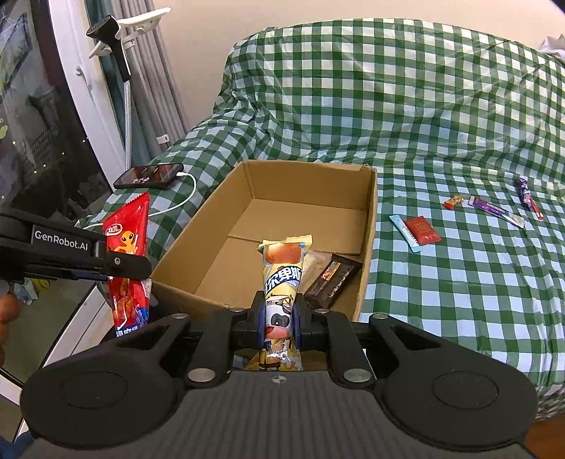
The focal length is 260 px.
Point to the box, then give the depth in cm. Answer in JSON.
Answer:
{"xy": [288, 220], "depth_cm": 54.1}

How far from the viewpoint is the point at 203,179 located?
54.3 centimetres

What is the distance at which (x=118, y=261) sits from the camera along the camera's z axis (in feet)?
0.472

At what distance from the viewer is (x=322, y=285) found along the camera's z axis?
0.390 m

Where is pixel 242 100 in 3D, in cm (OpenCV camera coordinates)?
(-11.9, -42.4, 74.6)

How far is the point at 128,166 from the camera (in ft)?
2.610

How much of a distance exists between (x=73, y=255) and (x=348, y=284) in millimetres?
369

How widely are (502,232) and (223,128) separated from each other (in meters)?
0.748

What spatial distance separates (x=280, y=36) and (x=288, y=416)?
34.37 inches

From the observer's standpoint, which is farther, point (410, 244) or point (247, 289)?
point (410, 244)

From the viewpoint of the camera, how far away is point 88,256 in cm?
11.1

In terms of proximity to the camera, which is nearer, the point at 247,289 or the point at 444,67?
the point at 247,289

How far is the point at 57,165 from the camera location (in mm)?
955

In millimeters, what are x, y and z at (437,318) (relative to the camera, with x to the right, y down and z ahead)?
(247, 129, 348)

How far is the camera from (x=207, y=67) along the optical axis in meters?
0.907

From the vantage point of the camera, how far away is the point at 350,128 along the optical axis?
0.711 m

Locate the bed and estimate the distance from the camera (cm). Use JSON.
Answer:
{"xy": [441, 123], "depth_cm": 59.5}

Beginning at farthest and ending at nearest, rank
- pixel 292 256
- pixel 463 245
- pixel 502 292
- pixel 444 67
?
1. pixel 444 67
2. pixel 463 245
3. pixel 502 292
4. pixel 292 256

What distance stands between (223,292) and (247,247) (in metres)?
0.107
